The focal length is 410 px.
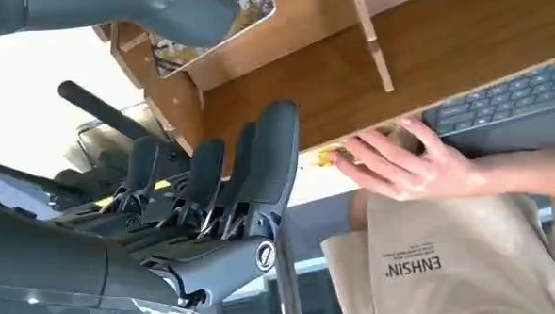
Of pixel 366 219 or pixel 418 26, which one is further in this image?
pixel 366 219

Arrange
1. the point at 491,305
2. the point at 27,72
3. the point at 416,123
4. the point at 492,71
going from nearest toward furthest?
1. the point at 492,71
2. the point at 27,72
3. the point at 416,123
4. the point at 491,305

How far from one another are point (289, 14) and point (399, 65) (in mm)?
61

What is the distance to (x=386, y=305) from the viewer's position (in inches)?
28.44

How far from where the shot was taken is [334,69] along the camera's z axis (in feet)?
0.70

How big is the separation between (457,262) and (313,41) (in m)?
0.60

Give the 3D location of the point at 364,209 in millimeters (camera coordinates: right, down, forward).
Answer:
(171, 107, 849)

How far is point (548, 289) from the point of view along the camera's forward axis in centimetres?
64.2

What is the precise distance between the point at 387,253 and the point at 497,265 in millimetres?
168

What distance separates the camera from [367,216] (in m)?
0.82

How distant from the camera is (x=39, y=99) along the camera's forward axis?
335 mm

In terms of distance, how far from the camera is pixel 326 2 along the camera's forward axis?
21.0cm

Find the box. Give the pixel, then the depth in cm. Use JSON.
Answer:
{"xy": [433, 10], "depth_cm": 20.5}

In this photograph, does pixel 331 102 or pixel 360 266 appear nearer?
pixel 331 102

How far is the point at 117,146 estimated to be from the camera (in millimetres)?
400

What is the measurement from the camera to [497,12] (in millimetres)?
192

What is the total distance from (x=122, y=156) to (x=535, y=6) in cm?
34.5

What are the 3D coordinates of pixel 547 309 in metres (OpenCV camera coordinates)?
(0.388, 0.221, 0.634)
